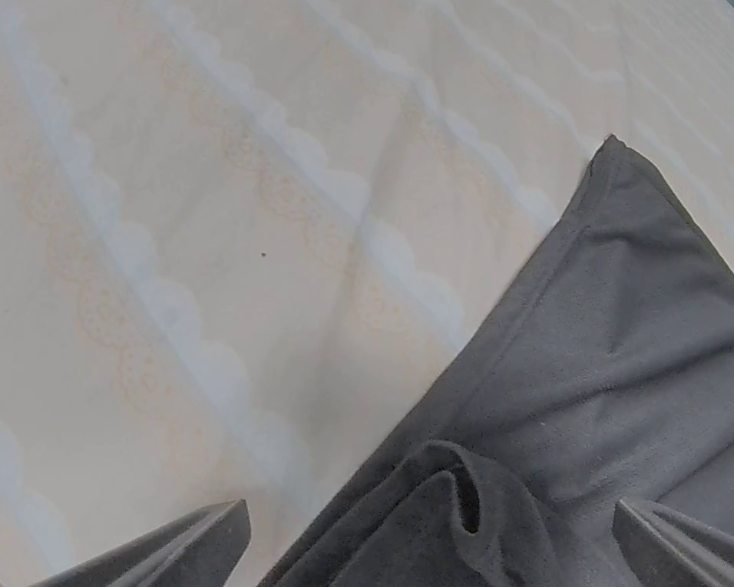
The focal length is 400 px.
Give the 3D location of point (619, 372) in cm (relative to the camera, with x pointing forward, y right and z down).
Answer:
(13.9, 10.1, 3.2)

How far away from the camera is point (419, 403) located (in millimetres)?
130

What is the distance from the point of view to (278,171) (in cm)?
15.9

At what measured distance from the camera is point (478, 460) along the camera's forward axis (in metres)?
0.118

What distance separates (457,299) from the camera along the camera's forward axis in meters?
0.152

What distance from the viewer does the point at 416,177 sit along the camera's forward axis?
0.171m

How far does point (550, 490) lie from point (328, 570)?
7.8 centimetres

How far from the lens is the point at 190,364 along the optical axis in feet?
0.411

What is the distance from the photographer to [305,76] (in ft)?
0.604

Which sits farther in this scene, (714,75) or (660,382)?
(714,75)

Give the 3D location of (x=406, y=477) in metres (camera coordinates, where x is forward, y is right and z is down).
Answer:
(0.115, 0.011, 0.056)

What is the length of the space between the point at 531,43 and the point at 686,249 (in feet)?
0.600

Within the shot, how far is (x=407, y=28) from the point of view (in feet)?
0.714

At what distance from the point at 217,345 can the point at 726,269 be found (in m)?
0.267

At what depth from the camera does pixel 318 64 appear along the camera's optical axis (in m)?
0.190

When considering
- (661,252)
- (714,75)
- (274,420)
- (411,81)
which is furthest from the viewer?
(714,75)

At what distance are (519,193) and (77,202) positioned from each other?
0.191m

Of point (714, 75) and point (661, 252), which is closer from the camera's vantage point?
point (661, 252)

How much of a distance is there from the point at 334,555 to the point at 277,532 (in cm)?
2.0

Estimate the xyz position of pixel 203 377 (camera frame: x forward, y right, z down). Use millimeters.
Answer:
(125, -53, 26)

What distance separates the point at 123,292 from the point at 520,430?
14.6cm

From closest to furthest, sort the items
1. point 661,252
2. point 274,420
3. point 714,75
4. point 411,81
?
1. point 274,420
2. point 661,252
3. point 411,81
4. point 714,75

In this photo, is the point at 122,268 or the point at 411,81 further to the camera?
the point at 411,81
